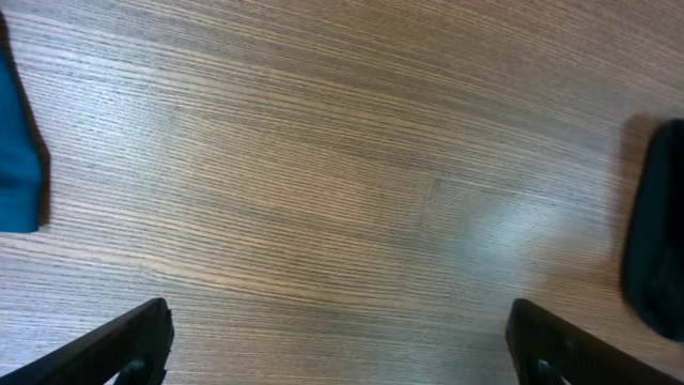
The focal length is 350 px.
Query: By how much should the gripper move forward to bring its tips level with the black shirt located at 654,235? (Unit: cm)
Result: 16.3 centimetres
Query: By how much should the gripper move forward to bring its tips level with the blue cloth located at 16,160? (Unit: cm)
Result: 9.2 centimetres
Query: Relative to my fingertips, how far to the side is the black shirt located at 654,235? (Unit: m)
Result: right by 0.251 metres
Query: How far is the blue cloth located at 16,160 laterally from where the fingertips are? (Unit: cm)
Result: left by 16.4 centimetres
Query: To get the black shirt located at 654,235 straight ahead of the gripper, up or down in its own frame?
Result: down
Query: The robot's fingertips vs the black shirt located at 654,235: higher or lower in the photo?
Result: lower
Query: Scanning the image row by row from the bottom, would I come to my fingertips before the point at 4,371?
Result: no
